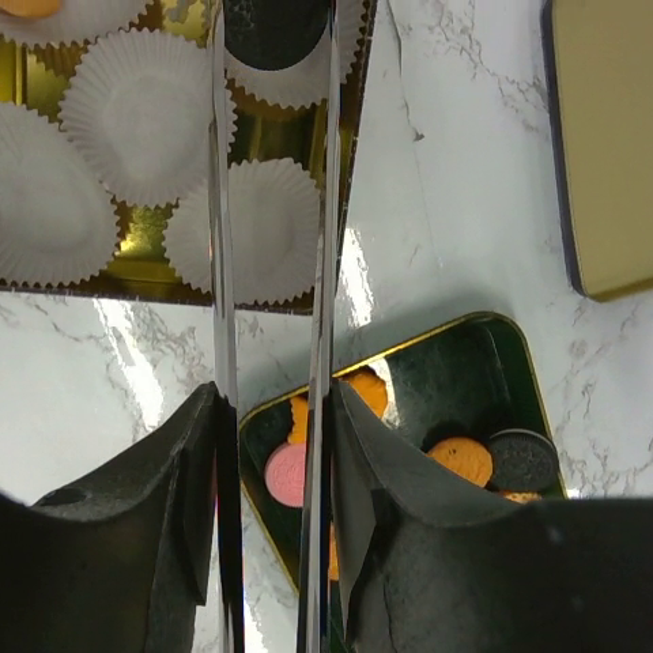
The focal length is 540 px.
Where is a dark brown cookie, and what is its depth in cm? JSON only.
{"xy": [275, 41], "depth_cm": 20.5}
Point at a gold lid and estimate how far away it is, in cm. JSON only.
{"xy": [640, 151], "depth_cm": 30.1}
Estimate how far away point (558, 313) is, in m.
0.327
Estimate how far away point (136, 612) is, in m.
0.062
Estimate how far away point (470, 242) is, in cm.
30.7
